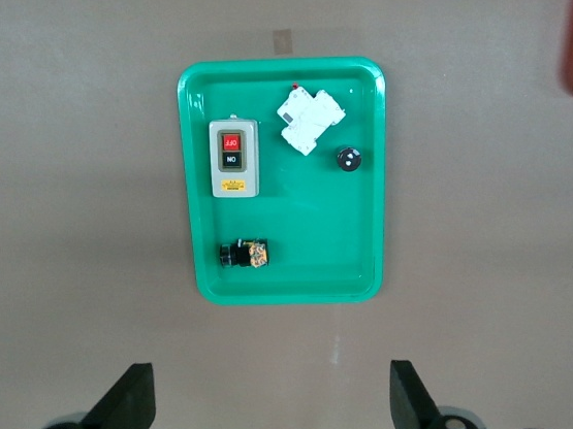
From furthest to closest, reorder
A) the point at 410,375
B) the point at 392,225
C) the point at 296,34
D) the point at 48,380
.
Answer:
the point at 48,380
the point at 392,225
the point at 296,34
the point at 410,375

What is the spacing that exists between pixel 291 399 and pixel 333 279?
0.224 meters

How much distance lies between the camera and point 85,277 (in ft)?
2.008

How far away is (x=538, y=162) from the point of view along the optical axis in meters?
0.536

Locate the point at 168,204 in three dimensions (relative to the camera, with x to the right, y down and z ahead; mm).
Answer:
(-168, -14, 577)

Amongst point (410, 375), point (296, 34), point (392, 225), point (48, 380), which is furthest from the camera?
point (48, 380)

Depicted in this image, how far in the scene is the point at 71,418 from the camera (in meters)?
0.677

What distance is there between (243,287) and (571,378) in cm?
54.0

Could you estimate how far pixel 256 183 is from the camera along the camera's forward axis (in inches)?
20.46

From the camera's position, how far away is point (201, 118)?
1.762 feet

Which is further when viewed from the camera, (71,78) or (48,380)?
(48,380)

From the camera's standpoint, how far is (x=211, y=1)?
0.508 metres

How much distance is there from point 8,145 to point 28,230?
0.123 meters

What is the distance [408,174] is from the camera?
549 millimetres

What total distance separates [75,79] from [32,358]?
44.6 cm

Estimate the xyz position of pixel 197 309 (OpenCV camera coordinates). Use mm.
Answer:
(-136, 146, 616)

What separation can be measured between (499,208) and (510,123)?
0.388ft

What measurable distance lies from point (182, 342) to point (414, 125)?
0.476 metres

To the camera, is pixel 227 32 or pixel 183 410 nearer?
pixel 227 32

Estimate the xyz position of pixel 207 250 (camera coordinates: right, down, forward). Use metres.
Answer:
(-0.111, 0.050, 0.565)

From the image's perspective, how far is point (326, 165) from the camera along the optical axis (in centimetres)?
55.1

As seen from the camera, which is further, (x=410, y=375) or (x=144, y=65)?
(x=144, y=65)

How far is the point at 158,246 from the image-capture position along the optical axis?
59.4cm
